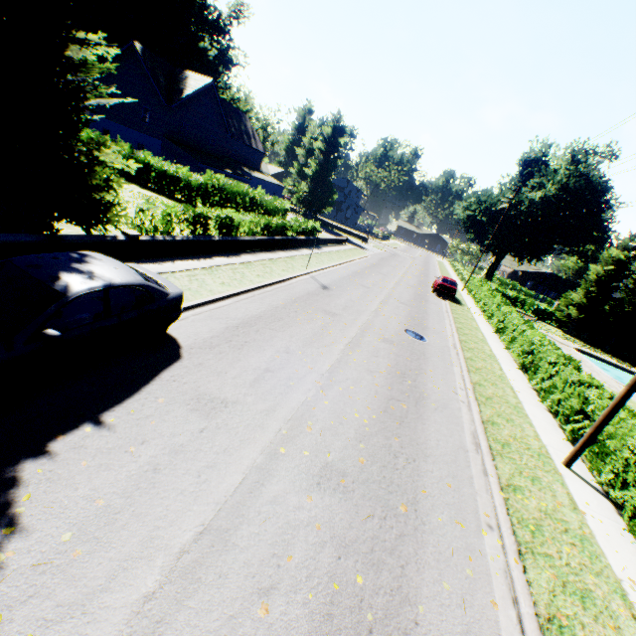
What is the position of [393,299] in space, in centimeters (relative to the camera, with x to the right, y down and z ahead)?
(478, -117, 2025)

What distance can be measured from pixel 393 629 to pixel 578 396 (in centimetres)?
1043

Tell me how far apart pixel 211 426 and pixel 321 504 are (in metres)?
2.27

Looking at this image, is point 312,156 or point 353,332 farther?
point 312,156

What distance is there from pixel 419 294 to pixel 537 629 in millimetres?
22594

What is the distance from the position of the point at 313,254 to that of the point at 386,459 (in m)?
19.3

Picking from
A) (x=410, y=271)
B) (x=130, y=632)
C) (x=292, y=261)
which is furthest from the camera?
(x=410, y=271)

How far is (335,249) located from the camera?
101 ft

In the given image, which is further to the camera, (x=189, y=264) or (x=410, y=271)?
(x=410, y=271)

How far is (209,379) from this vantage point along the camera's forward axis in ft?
22.2

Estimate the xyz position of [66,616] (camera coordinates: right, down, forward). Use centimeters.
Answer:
(-234, 278, 296)

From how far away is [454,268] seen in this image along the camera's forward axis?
62.0 m

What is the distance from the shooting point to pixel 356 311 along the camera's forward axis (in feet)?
49.4

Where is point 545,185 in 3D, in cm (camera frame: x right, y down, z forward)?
(3207, -1873, 4491)

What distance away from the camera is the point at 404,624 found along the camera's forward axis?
3.89m

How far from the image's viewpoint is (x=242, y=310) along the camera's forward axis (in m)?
10.6

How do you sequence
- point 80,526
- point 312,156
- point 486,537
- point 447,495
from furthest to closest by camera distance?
point 312,156
point 447,495
point 486,537
point 80,526

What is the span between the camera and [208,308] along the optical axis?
9836 mm

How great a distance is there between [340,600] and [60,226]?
14.1m

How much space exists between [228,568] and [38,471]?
266 cm

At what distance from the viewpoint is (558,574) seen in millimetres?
5254

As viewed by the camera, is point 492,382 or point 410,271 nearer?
point 492,382

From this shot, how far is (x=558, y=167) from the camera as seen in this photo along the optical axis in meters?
43.6
